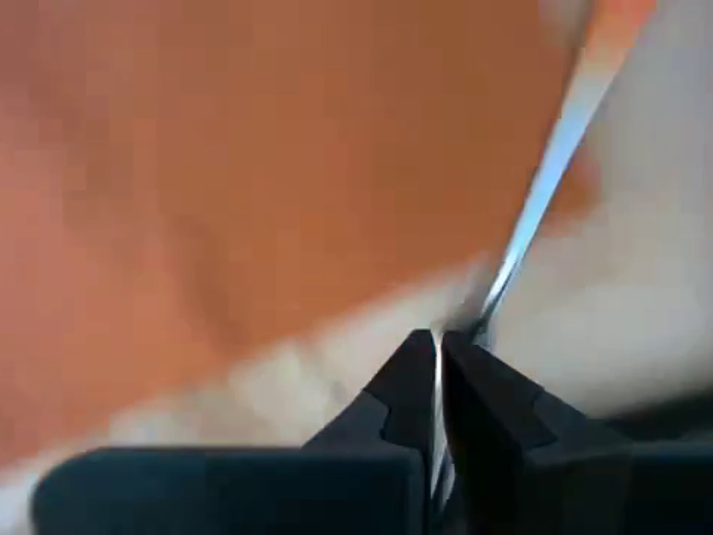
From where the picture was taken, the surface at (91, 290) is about 171 mm away.
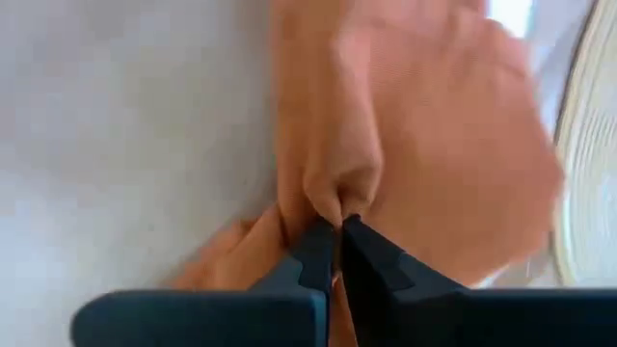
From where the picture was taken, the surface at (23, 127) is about 93 mm away.
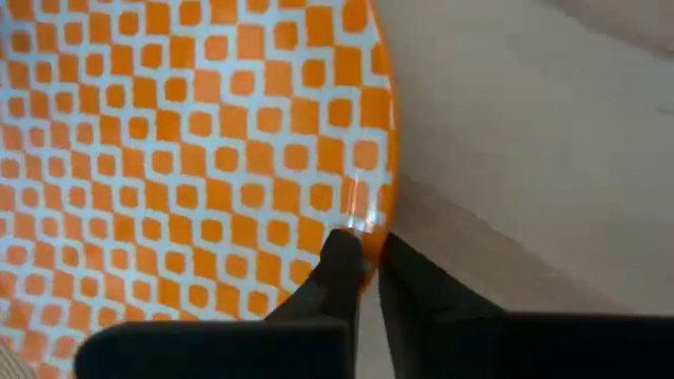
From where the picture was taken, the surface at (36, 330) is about 146 mm away.
